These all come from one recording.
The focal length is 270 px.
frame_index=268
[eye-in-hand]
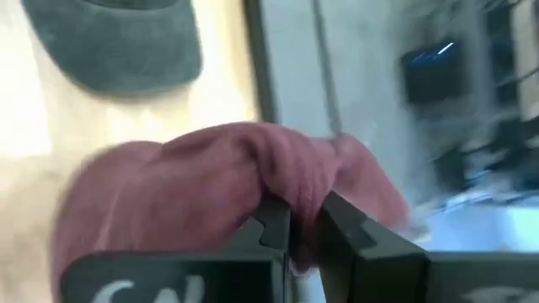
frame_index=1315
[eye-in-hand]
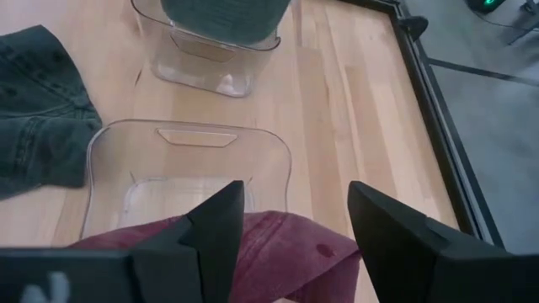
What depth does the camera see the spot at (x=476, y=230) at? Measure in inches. about 16.2in
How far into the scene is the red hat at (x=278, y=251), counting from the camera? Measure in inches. about 5.2in
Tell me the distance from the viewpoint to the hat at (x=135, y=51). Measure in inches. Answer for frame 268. about 11.5in
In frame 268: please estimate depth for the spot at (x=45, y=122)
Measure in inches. about 9.7in
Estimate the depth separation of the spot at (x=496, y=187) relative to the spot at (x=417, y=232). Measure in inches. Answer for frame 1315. about 64.9in
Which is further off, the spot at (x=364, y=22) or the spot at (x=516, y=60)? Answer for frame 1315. the spot at (x=516, y=60)
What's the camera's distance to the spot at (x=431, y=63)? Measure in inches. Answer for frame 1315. about 82.4in
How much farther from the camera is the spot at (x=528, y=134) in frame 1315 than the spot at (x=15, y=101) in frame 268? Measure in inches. 72.4in
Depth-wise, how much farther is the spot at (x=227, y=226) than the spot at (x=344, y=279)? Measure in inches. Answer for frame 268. about 1.7in
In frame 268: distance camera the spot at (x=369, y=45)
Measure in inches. about 78.2in
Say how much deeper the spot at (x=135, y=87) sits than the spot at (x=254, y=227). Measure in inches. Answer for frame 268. about 9.0in
